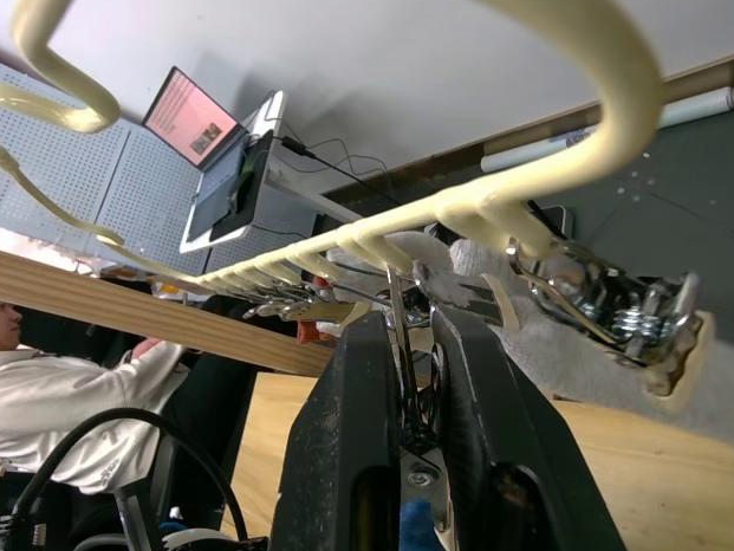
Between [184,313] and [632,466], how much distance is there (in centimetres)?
52.8

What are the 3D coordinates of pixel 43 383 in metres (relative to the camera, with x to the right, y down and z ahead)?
(-0.755, 0.252, 1.065)

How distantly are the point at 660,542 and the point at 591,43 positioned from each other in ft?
1.119

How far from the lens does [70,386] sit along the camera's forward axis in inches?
43.08

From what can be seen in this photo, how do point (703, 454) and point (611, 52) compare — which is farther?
point (703, 454)

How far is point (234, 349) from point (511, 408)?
61.5 cm

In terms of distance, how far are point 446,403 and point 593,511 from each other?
2.7cm

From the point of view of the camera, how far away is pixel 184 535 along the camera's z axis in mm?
212

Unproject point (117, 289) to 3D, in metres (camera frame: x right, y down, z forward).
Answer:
(-0.313, 0.017, 0.575)

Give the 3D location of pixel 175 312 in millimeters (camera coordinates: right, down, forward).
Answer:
(-253, 49, 609)

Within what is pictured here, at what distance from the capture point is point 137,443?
3.778ft

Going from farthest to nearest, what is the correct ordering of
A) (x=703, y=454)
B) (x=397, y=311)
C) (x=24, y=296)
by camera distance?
(x=24, y=296) > (x=703, y=454) > (x=397, y=311)

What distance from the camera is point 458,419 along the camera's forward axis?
0.072 m

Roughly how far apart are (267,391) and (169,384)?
0.599 metres

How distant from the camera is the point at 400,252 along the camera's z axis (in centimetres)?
10.7

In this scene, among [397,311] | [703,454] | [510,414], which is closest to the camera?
[510,414]

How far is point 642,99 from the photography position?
0.087 metres

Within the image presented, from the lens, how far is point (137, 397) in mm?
1179

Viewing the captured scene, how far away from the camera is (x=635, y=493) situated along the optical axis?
1.044 ft

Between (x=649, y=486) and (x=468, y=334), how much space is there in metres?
0.320

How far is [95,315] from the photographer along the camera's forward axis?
21.68 inches

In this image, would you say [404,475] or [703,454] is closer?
[404,475]

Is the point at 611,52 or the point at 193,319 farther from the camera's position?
the point at 193,319
